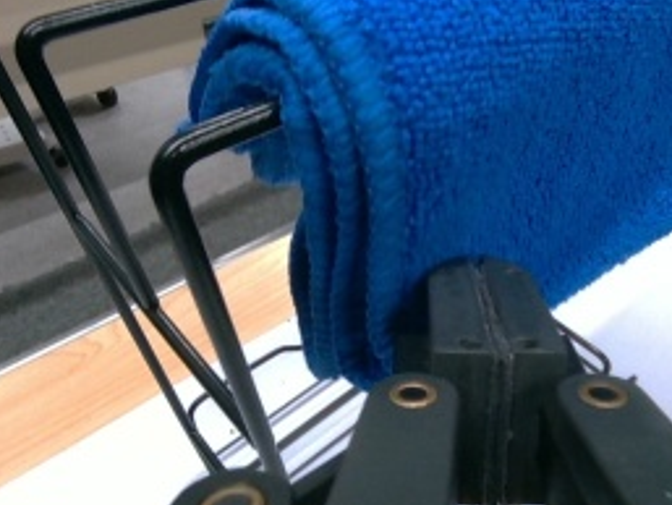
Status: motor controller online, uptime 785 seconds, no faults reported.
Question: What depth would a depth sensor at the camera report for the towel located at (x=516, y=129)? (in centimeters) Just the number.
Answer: 11.5

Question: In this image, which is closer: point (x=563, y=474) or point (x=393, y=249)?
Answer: point (x=563, y=474)

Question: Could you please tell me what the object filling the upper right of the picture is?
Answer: A folded blue towel

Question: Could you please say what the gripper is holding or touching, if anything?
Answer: The gripper appears to be touching the lower part of the blue cloth.

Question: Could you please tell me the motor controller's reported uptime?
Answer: The motor controller's reported uptime is 785 seconds.

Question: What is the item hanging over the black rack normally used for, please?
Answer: Wiping or drying things

